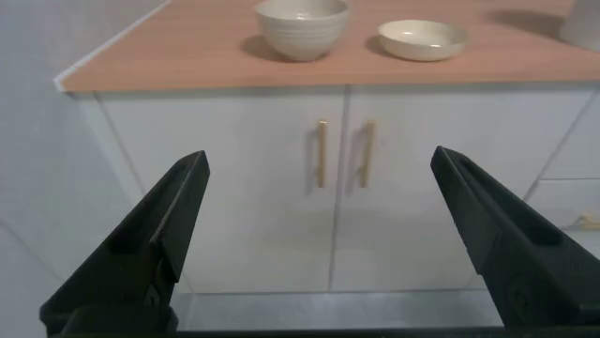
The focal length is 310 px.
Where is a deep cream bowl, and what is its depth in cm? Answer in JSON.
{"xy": [302, 25], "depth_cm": 39.1}
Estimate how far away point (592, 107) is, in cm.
47.3
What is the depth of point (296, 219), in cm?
64.4
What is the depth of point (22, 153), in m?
0.340
